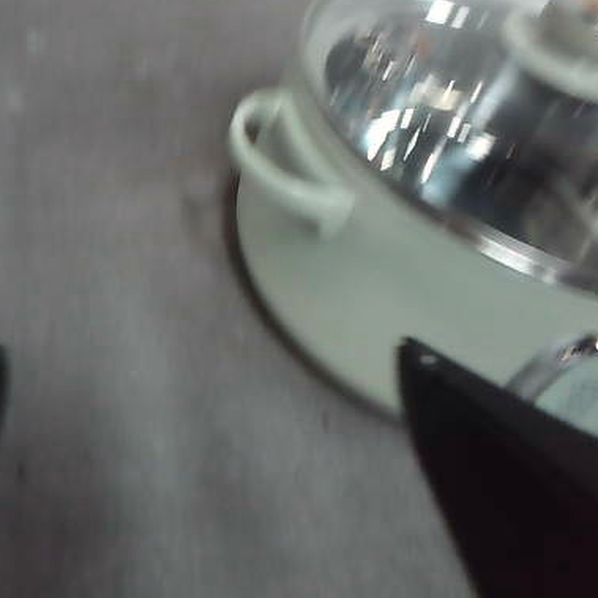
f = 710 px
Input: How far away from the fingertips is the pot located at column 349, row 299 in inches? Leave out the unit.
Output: 7.6
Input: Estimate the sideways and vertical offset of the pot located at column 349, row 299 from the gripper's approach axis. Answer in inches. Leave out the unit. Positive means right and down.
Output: 2.5, 2.8
